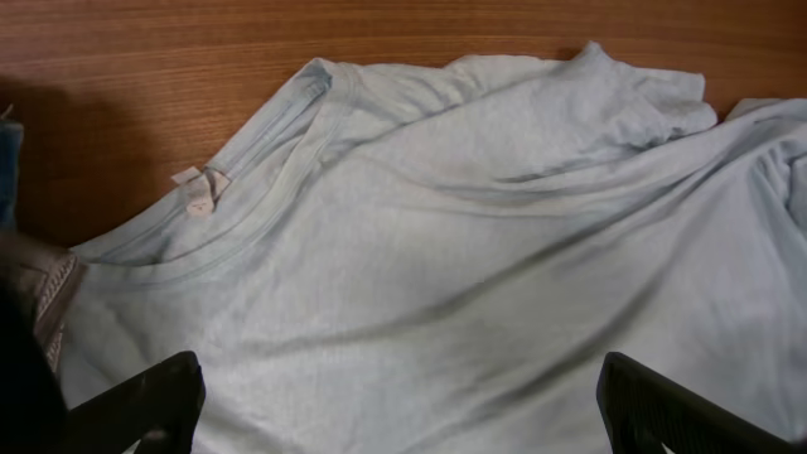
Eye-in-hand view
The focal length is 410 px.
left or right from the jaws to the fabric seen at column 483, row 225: right
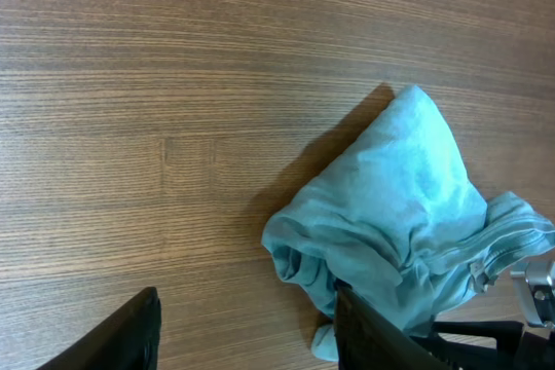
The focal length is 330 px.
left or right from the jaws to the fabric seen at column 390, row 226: right
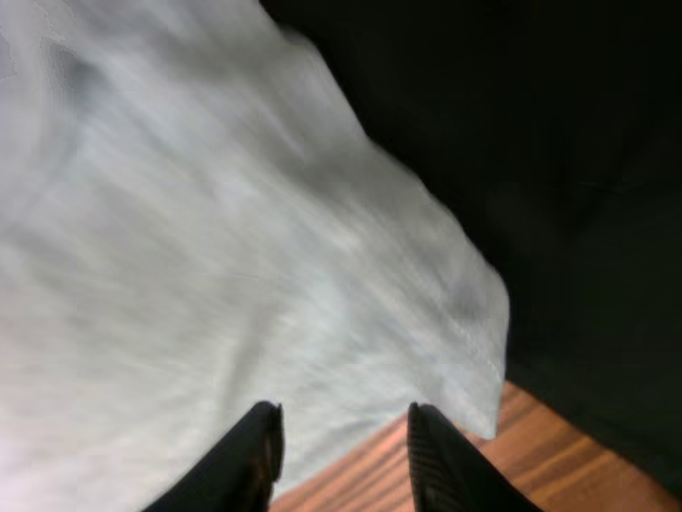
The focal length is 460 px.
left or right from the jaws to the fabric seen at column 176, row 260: left
